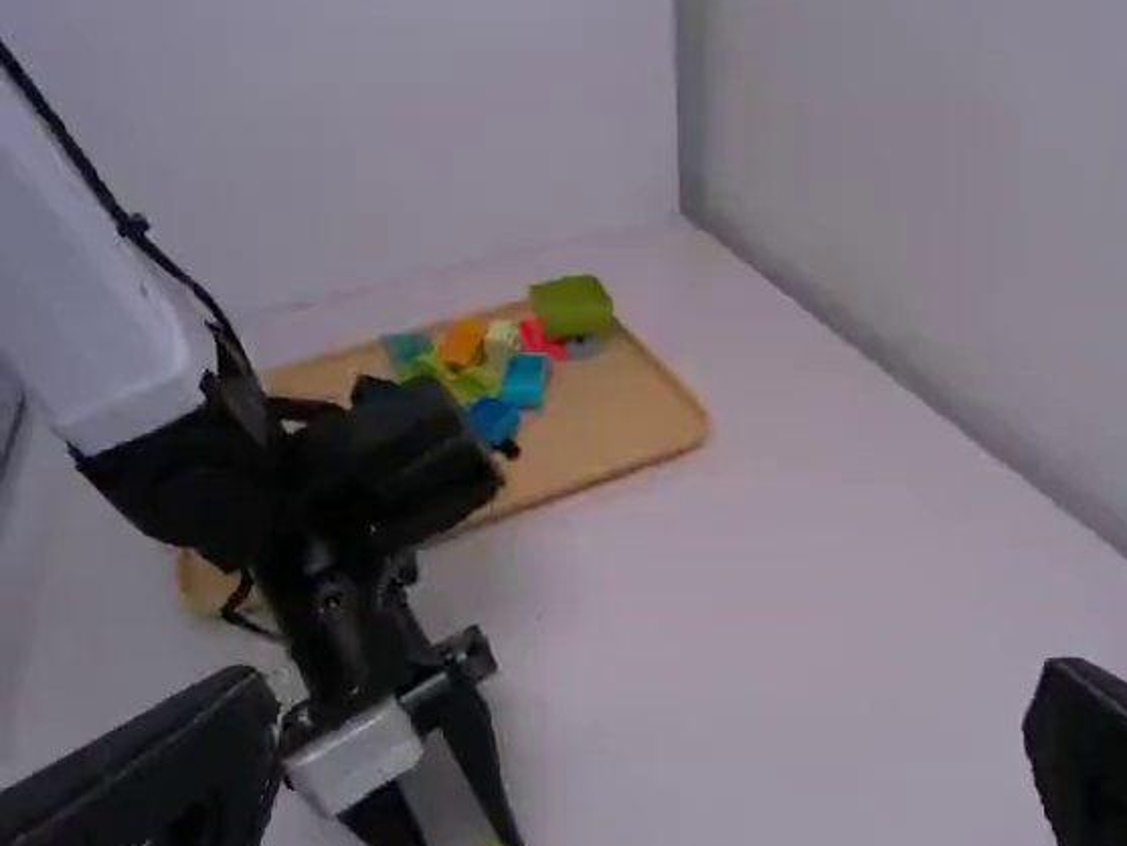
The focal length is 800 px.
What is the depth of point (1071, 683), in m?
0.086
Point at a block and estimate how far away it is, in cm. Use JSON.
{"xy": [573, 306], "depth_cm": 69.4}
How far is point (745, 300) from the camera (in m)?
0.777
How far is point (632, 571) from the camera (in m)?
0.503
